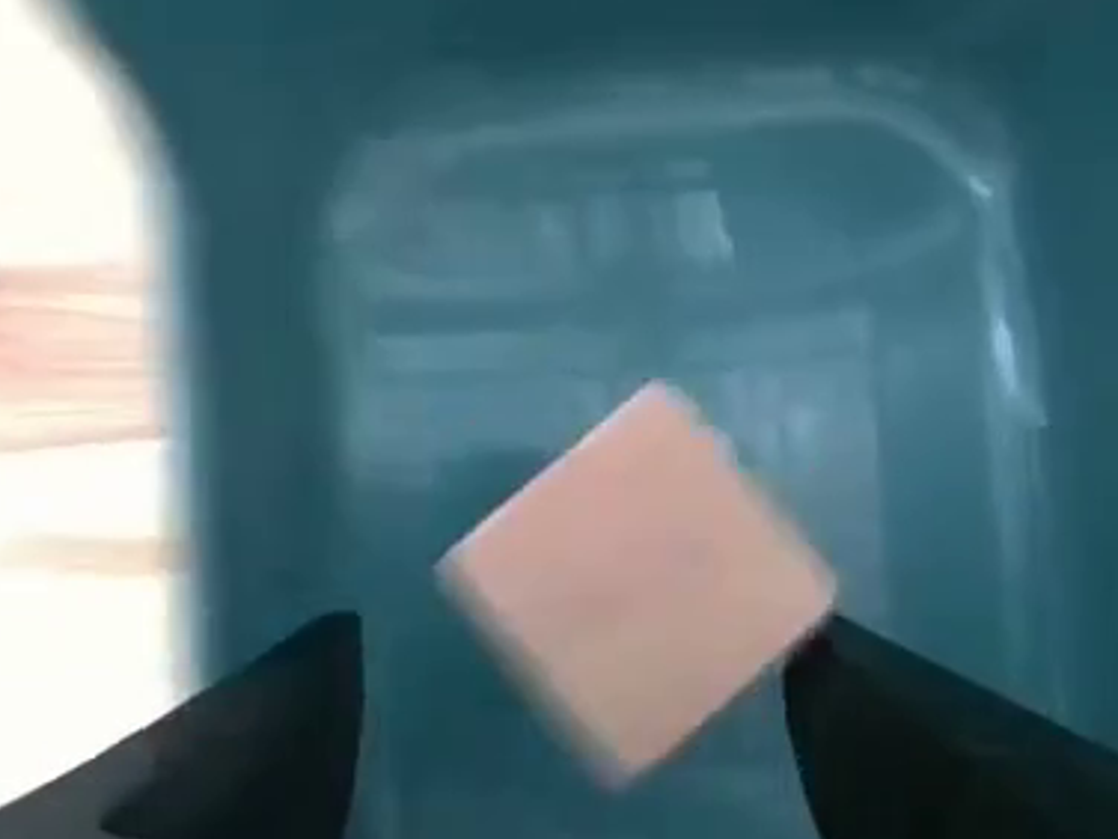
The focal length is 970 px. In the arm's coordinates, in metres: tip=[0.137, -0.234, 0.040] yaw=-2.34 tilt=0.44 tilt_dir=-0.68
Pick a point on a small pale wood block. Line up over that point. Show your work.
Small pale wood block: at (637, 578)
Where the gripper would land: (579, 656)
Error right in the image ≈ 0.004 m
Error up in the image ≈ 0.008 m
Image right, in the arm's axes = (cos(yaw), sin(yaw)) = (cos(-2.34), sin(-2.34)) = (-0.696, -0.718)
Image up, in the arm's axes = (-sin(yaw), cos(yaw)) = (0.718, -0.696)
Move = error right · image right + error up · image up = 0.004 · (-0.696, -0.718) + 0.008 · (0.718, -0.696) = (0.003, -0.008) m
New position = tip + move = (0.137, -0.234) + (0.003, -0.008) = (0.140, -0.242) m
Length of the move = √(0.003² + (-0.008)²) = 0.009 m
Lined up before moving (within 0.02 m)? 0.009 < 0.02, so yes
